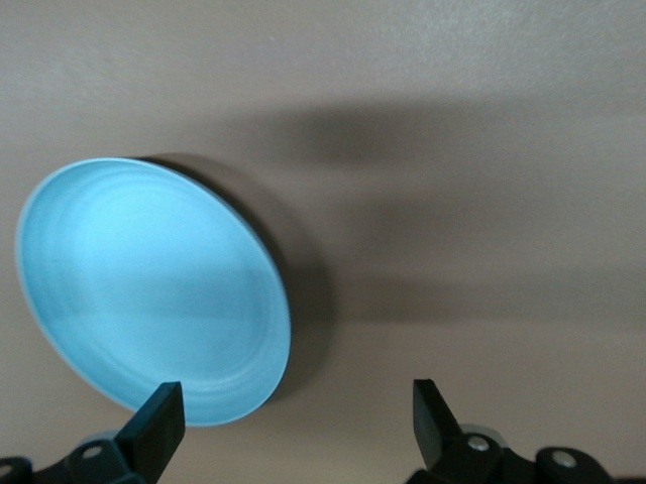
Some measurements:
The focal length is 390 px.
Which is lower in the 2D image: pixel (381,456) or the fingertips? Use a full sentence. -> In the 2D image, pixel (381,456) appears lower than the fingertips.
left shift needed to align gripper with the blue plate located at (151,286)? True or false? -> true
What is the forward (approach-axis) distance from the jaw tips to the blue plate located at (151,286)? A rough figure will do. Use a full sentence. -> The approach depth from the fingertips to the blue plate located at (151,286) is about 0.12 m.
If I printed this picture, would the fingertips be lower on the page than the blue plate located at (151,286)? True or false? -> True.
